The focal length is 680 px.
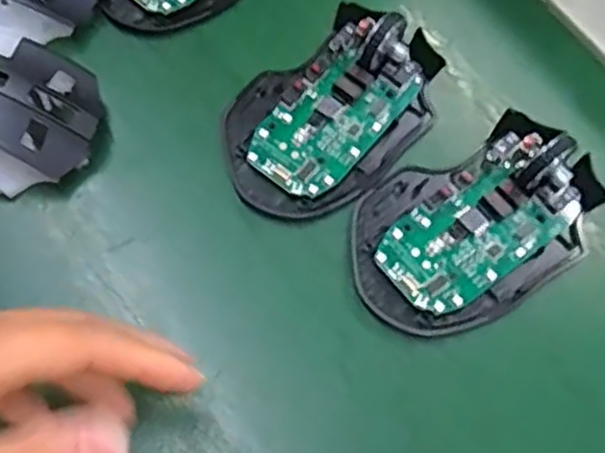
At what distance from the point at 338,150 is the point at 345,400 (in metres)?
0.110

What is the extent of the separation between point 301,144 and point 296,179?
0.68 inches

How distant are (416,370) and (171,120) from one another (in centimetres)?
15.3

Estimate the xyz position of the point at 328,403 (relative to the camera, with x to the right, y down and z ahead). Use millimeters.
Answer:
(9, 71, 272)

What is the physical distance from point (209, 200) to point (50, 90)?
8.6 centimetres

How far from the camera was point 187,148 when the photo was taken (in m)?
0.307

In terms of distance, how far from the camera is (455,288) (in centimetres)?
29.3

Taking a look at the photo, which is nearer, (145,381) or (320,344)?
(145,381)

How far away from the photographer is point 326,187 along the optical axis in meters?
0.306

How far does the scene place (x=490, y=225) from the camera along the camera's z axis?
12.07 inches

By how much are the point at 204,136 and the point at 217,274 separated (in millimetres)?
66

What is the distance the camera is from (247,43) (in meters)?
0.336

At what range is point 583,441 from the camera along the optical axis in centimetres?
28.6

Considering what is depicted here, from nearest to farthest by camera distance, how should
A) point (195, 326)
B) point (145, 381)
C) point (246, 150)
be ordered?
1. point (145, 381)
2. point (195, 326)
3. point (246, 150)

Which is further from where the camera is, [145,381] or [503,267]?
[503,267]

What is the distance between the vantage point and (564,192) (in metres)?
0.316

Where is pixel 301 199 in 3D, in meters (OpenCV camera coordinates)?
(-0.002, -0.011, 0.304)

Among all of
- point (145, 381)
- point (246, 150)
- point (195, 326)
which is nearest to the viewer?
point (145, 381)

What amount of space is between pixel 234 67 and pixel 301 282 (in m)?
0.110

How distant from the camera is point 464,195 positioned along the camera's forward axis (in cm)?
30.9

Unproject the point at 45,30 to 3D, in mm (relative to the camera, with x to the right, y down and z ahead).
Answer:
(-125, -94, 322)

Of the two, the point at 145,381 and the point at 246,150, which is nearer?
the point at 145,381

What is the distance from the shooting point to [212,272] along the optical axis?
0.289 meters
